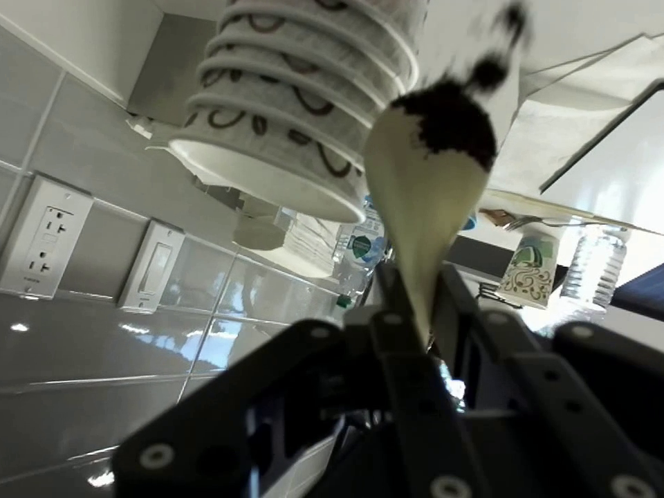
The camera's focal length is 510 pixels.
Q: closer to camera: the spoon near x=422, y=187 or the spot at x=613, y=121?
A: The spoon near x=422, y=187
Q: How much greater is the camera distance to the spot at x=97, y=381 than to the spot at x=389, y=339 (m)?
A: Approximately 0.516 metres
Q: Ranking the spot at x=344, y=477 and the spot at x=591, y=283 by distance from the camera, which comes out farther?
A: The spot at x=591, y=283
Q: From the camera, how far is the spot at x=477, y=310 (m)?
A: Approximately 0.134 metres
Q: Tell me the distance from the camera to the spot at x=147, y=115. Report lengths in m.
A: Approximately 0.500 metres
